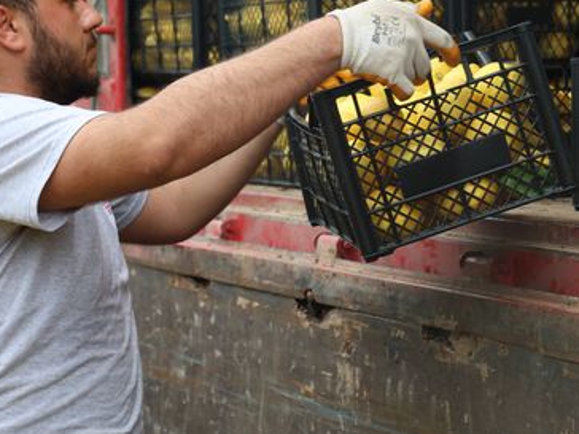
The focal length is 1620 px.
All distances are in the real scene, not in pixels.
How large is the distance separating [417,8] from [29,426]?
1.16 metres

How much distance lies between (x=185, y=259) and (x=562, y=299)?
6.03 feet

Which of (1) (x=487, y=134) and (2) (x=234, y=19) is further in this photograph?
(2) (x=234, y=19)

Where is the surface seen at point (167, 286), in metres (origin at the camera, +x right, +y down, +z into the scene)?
(-0.41, 0.23, 5.38)

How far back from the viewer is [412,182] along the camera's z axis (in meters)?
3.45

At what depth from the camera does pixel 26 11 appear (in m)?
3.34

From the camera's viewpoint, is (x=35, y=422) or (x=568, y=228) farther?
(x=568, y=228)

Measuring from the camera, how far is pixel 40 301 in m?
3.21

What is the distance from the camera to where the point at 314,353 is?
451cm

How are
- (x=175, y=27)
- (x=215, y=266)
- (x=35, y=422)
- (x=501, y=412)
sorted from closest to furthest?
(x=35, y=422) < (x=501, y=412) < (x=215, y=266) < (x=175, y=27)

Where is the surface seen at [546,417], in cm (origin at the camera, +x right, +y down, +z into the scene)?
(58, 45, 364)

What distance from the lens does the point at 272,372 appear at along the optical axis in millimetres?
4731

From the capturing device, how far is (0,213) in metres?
3.06

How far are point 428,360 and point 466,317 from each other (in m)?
0.20

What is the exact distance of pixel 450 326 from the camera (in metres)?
3.93

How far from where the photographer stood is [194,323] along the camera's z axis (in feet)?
17.0

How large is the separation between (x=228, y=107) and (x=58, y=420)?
2.44ft

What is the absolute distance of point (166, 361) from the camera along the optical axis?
5.37 metres

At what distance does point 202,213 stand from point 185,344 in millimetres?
1488

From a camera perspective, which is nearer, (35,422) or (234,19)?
(35,422)

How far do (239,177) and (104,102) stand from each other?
274 cm

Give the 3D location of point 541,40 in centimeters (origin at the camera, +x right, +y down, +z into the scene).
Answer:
(79, -56, 511)

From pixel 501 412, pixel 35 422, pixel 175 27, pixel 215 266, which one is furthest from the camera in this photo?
pixel 175 27
